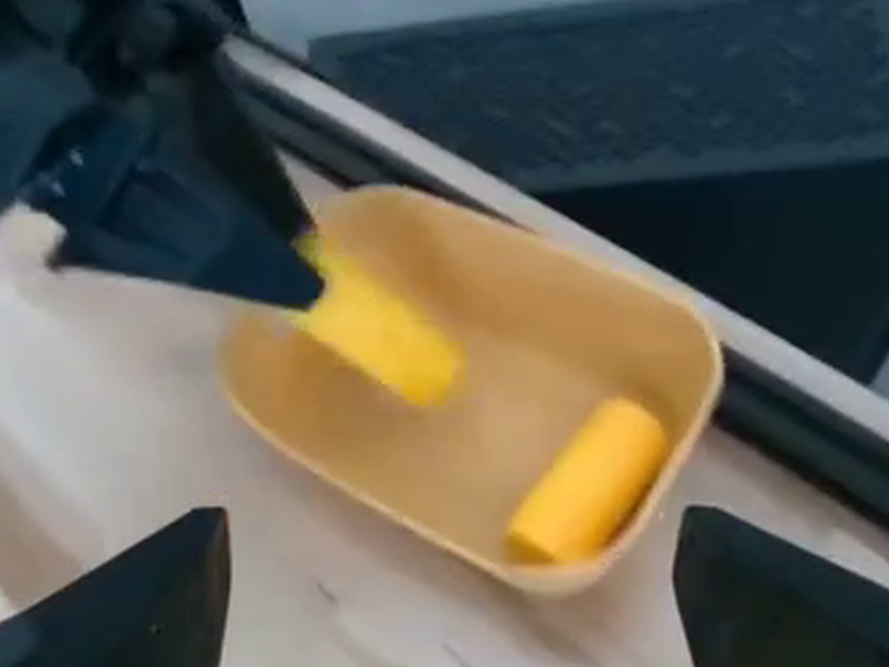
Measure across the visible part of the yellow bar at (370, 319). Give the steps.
Physical span ≈ 2.8 cm
Endpoints: (343, 355), (391, 294)
Span in pixels = √((391 - 343)² + (355 - 294)²) = 78 px
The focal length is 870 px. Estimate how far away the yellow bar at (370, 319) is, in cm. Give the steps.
Distance from the camera = focal length × physical span / span in pixels = 870 × 2.8 / 78 = 31.2 cm
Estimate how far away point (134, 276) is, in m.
0.255
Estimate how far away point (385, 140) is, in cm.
40.9
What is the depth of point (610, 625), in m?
0.295
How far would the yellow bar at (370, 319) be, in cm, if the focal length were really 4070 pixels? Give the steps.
Distance from the camera = focal length × physical span / span in pixels = 4070 × 2.8 / 78 = 146.1 cm
